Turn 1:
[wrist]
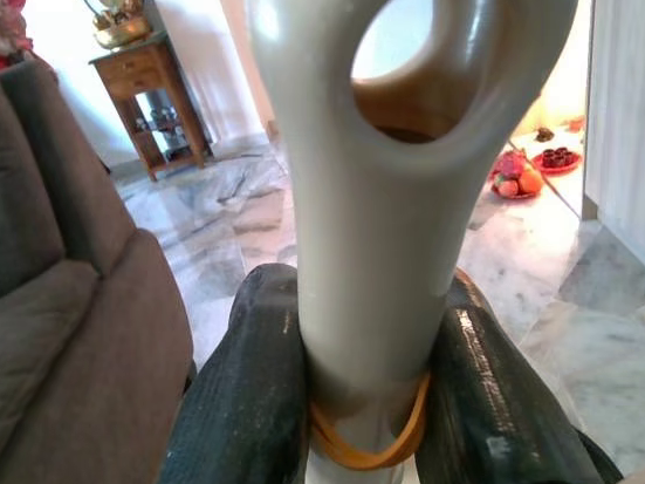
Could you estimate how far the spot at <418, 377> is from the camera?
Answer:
7.0 cm.
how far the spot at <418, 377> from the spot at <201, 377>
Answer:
3.1 cm.
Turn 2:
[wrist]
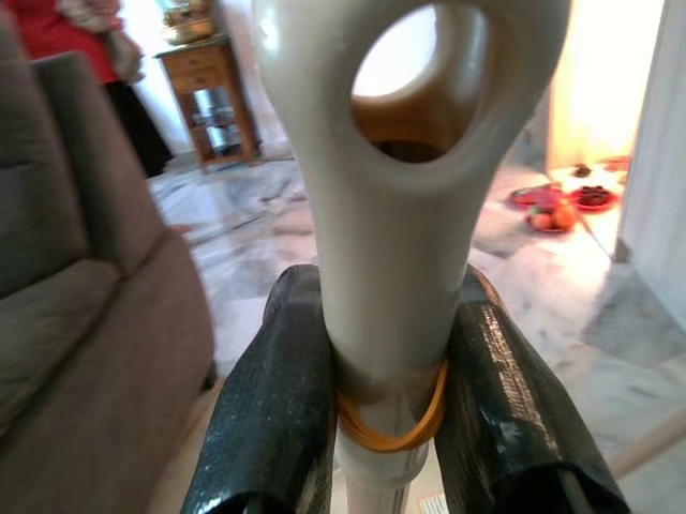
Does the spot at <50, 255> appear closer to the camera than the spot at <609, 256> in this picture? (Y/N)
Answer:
Y.
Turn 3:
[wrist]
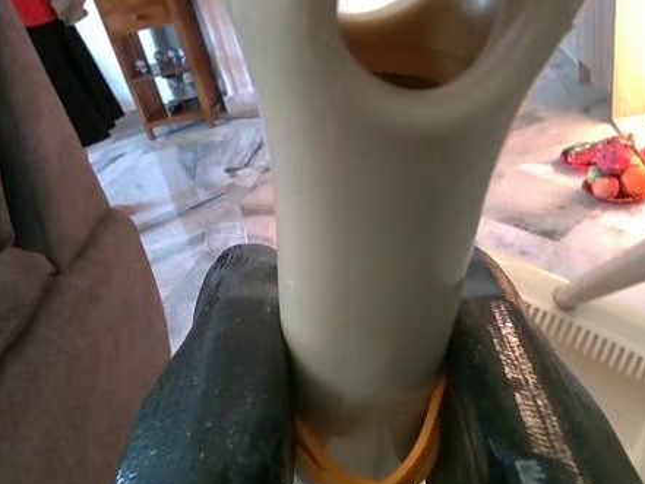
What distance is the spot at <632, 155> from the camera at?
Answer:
144.1 cm.
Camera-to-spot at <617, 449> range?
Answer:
6.1 cm.
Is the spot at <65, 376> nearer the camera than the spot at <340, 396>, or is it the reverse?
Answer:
The spot at <340, 396>.
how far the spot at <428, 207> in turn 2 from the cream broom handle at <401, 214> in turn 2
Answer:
0.4 cm.
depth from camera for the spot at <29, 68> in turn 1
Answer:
87.2 cm.
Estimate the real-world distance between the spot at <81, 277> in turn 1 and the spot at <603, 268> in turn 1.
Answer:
118.2 cm.
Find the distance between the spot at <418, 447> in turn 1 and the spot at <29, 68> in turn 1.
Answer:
103.0 cm.
